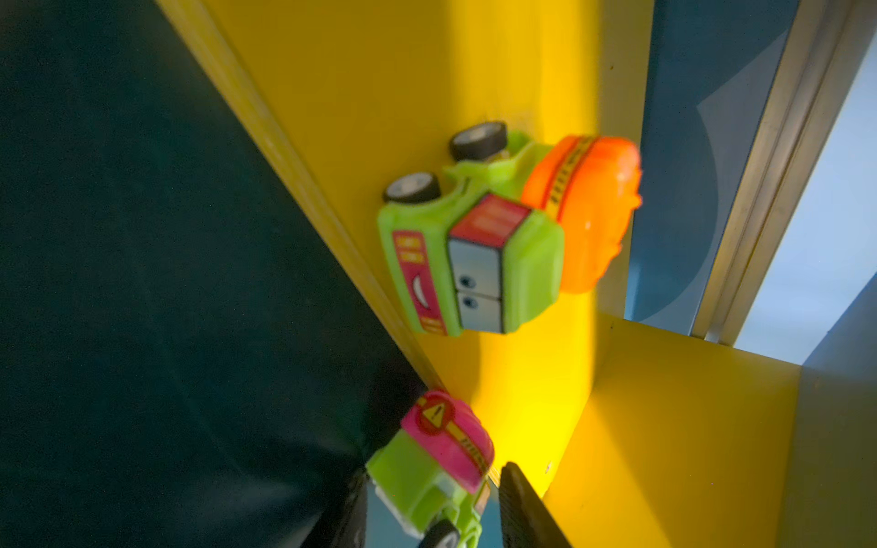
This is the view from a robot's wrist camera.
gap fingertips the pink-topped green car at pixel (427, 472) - 23 millimeters
